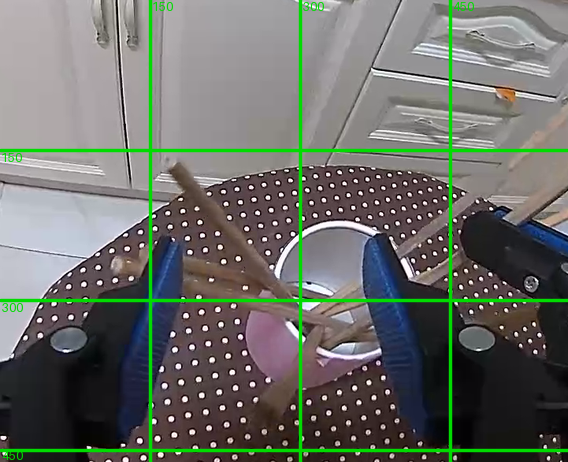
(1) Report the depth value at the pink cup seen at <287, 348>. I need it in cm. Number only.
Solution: 26.6
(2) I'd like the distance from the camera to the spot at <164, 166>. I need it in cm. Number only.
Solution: 96.9
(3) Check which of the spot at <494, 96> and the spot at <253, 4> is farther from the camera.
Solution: spot at <494, 96>
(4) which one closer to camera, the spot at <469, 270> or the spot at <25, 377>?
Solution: spot at <25, 377>
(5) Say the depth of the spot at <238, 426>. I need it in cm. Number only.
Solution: 30.6
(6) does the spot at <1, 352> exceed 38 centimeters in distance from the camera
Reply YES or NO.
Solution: YES
